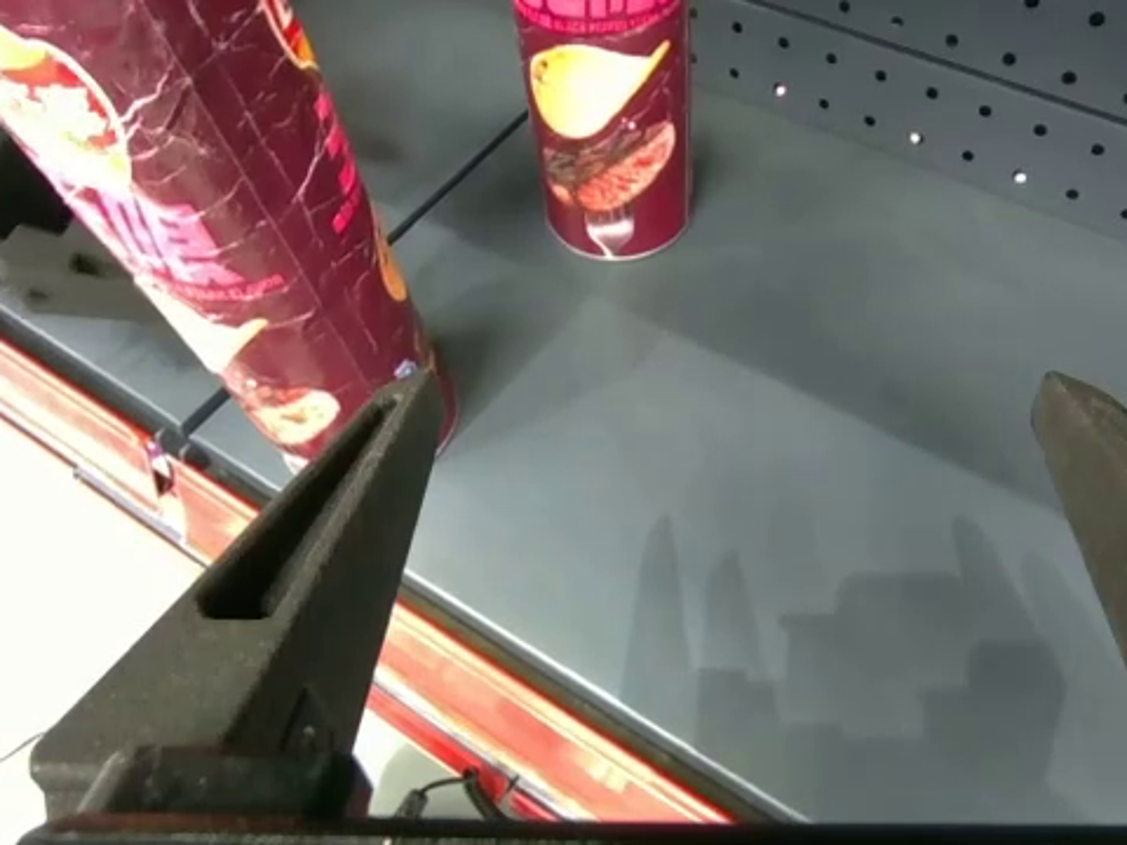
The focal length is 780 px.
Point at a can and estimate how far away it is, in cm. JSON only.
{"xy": [602, 45], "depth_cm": 25.1}
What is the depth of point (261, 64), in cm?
14.6
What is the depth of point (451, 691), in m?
0.257
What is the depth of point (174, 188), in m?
0.150
